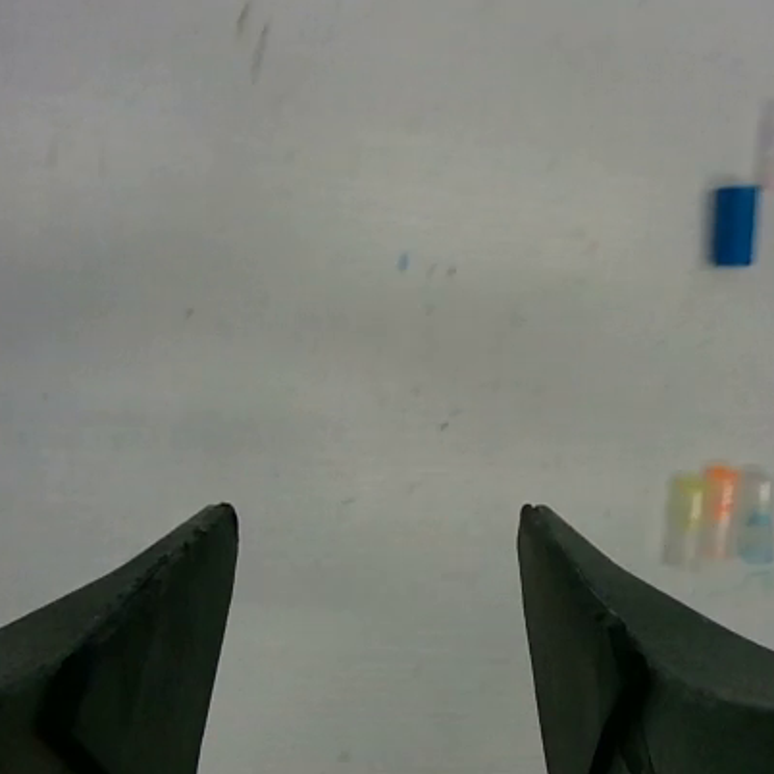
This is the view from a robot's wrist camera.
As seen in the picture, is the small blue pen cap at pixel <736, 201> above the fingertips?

yes

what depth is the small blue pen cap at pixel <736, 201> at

28.7cm

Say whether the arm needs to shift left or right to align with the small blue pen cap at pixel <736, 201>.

right

